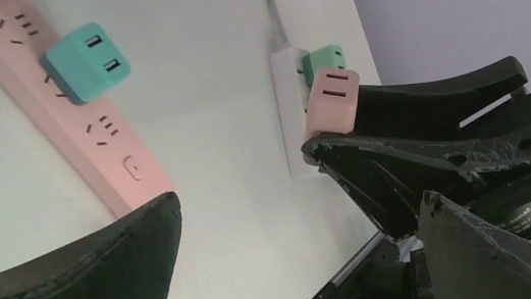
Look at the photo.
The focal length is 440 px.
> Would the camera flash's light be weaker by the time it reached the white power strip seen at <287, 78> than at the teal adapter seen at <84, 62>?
Yes
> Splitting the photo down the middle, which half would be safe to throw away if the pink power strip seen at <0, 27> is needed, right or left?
Right
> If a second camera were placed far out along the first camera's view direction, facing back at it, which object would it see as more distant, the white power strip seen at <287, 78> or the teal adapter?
The teal adapter
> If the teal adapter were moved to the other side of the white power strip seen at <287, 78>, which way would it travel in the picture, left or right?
Right
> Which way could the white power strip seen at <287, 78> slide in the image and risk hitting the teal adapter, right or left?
Left
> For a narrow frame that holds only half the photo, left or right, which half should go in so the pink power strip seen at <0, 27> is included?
Left
